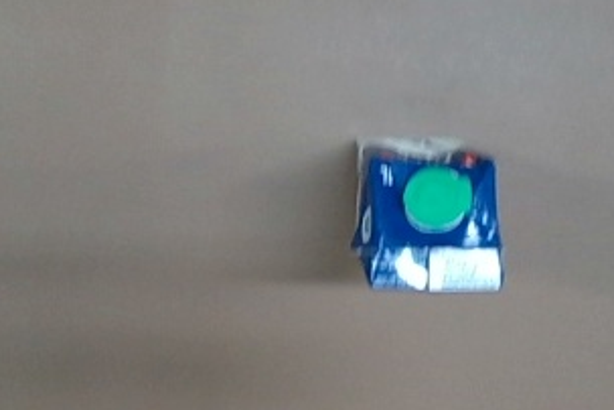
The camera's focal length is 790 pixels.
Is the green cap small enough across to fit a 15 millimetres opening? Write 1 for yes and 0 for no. 0
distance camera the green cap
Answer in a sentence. Seen from the camera, the green cap lies at a depth of 411 millimetres.
